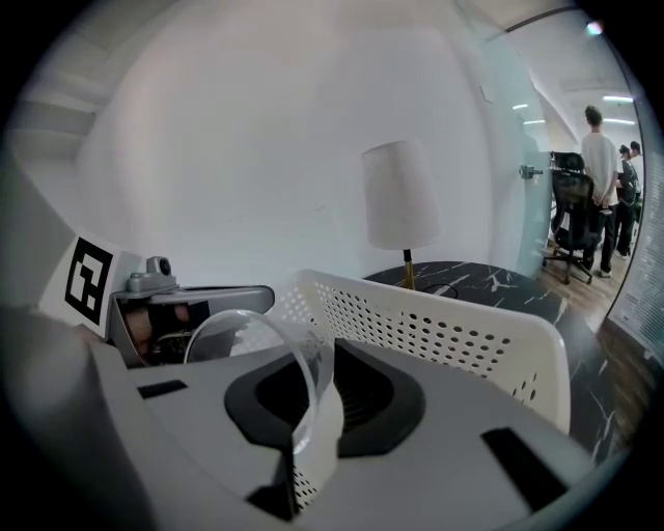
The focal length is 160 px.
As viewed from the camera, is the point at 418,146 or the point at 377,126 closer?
the point at 418,146

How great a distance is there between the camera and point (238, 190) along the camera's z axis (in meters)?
0.427

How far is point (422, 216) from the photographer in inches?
8.70

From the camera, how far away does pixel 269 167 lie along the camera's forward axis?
419mm

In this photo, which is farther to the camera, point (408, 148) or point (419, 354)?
point (408, 148)

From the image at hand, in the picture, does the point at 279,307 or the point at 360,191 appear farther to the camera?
the point at 360,191

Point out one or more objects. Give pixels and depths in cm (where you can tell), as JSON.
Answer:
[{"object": "white perforated basket", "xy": [447, 332], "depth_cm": 13.1}, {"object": "clear plastic cup", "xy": [265, 323]}]

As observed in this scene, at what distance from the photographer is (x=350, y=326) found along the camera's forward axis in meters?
0.261

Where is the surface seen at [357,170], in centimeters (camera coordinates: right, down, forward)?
(8.0, -30.0, 45.8)

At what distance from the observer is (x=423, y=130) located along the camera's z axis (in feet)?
1.389

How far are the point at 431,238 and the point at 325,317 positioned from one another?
0.823ft

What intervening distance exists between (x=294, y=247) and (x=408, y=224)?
0.379m

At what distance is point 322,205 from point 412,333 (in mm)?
436

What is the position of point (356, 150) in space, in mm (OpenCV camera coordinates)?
(76, -361, 435)

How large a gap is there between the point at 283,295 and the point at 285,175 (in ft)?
1.214

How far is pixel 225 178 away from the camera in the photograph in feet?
1.335

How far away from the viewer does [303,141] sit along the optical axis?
1.328 feet

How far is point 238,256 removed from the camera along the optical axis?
0.498 metres
